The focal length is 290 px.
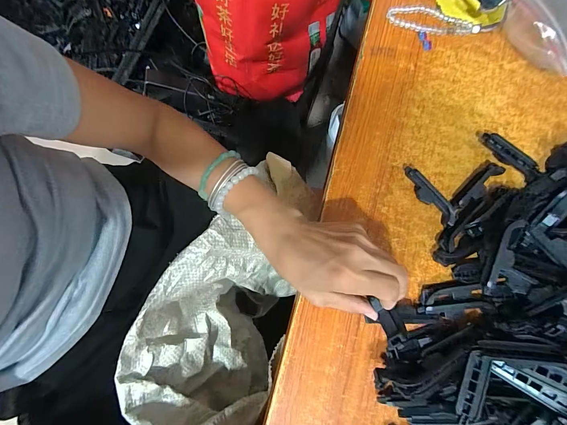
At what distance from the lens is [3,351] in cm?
25.3

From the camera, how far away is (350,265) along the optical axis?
214 mm

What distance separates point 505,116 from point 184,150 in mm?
370

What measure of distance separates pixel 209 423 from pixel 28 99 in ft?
1.08

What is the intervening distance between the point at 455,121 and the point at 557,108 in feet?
0.43

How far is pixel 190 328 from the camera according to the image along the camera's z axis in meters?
0.41

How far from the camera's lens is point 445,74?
351mm

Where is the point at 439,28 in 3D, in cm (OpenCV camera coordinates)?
(19.7, -23.3, 36.3)

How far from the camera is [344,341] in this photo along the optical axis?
11.01 inches

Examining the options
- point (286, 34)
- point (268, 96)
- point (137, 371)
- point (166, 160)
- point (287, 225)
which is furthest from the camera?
point (268, 96)

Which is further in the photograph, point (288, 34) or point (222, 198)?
point (288, 34)

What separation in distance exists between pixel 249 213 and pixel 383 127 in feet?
0.62

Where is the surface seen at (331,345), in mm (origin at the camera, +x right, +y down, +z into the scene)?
(46, 129, 279)

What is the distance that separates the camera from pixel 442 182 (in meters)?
0.32

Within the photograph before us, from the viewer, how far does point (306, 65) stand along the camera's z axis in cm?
61.3

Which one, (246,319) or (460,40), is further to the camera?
(246,319)

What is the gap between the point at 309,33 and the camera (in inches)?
21.81

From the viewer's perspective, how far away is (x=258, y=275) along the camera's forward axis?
48.2 cm

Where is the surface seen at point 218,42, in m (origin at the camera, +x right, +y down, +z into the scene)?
(-0.128, -0.334, 0.564)

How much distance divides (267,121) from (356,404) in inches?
23.70

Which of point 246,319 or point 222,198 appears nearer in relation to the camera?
point 222,198

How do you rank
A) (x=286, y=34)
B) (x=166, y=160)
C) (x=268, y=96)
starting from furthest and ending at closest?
1. (x=268, y=96)
2. (x=286, y=34)
3. (x=166, y=160)

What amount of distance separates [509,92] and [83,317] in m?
0.55
